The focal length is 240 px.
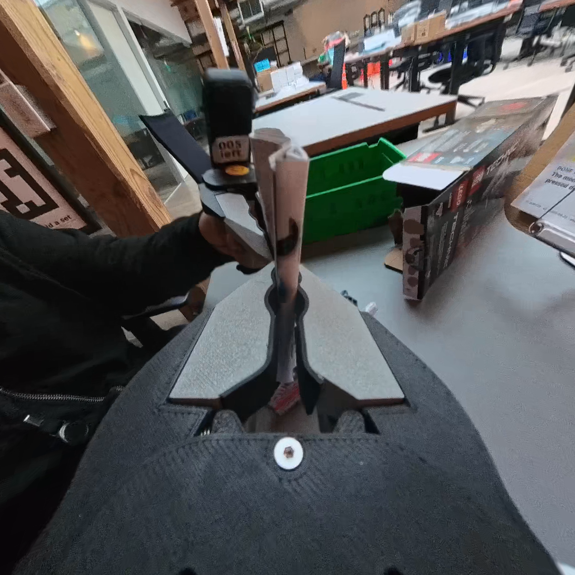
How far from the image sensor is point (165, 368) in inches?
2.82

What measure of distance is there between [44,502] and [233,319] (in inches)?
13.95

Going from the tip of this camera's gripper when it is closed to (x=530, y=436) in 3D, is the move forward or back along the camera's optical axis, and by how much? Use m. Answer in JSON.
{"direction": "forward", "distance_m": 0.048}

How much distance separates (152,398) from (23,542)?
37.2 centimetres

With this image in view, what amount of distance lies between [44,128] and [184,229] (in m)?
0.769

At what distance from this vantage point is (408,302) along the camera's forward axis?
328 millimetres

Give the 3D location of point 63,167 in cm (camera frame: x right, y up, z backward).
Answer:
(-75.1, 40.1, -80.8)

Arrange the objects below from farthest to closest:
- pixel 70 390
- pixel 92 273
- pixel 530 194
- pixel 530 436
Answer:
pixel 92 273, pixel 70 390, pixel 530 194, pixel 530 436

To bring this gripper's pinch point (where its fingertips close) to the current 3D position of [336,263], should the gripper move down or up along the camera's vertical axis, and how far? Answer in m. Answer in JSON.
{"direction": "up", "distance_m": 0.028}

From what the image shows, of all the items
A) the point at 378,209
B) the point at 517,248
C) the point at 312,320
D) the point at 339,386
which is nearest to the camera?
the point at 339,386

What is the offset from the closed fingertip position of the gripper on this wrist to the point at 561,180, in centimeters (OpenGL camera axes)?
(29.5, 10.1, -10.6)

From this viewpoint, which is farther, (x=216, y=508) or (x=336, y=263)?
(x=336, y=263)

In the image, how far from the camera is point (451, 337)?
0.913ft

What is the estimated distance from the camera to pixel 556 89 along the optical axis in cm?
251.5

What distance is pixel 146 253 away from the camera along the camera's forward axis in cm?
39.0

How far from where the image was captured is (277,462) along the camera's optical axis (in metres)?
0.049

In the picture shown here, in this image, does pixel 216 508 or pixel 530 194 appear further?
pixel 530 194

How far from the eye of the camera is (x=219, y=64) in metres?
4.091

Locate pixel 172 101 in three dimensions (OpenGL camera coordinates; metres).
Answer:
(-2.260, 3.657, -4.747)

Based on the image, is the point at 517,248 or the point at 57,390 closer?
the point at 57,390

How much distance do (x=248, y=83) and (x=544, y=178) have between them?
0.336 m

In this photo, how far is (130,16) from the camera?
12.574 ft

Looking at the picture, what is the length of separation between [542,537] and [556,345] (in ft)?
0.549

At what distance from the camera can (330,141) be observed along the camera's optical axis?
0.761 m

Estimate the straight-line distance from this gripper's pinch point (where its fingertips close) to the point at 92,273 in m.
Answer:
0.387

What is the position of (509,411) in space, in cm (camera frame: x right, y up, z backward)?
(19.9, -11.1, -21.6)

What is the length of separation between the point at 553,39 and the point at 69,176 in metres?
6.166
